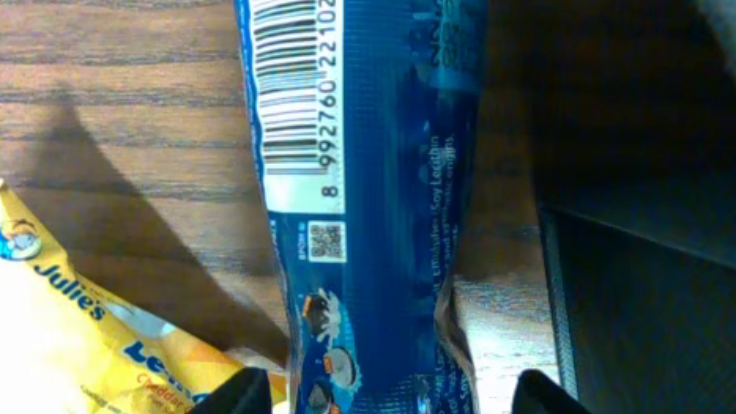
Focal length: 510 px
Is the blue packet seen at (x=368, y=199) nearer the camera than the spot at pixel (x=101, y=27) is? Yep.
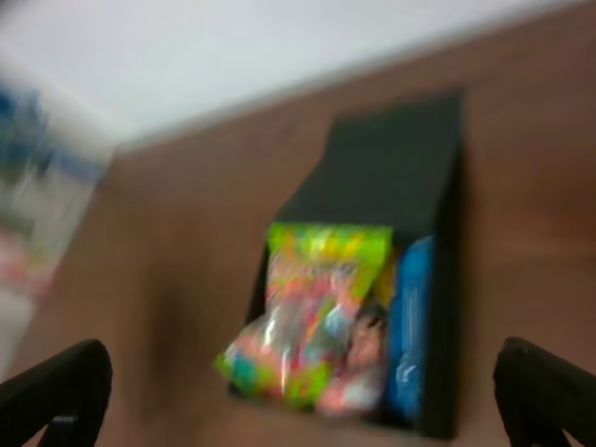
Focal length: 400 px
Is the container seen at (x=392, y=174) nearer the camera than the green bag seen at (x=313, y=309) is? Nope.
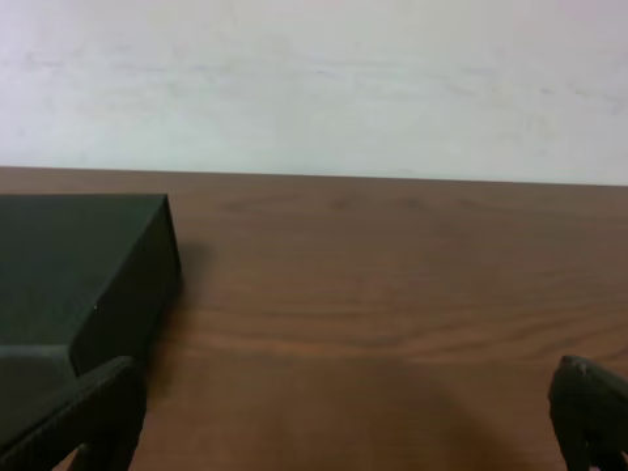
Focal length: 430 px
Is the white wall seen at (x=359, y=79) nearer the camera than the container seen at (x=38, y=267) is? Nope.
